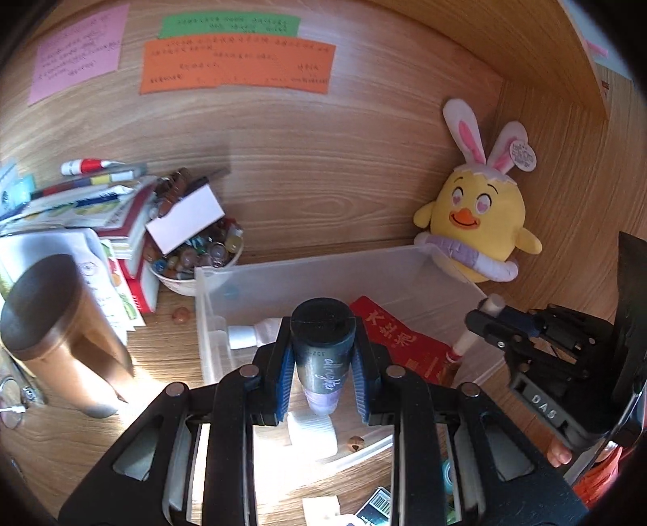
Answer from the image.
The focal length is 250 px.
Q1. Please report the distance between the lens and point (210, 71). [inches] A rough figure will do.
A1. 7in

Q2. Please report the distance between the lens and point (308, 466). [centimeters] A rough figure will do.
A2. 14cm

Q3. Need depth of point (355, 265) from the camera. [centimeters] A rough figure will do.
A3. 24cm

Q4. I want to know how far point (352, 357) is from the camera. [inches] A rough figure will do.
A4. 4in

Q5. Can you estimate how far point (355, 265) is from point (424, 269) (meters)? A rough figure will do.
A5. 0.11m

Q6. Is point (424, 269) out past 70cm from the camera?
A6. no

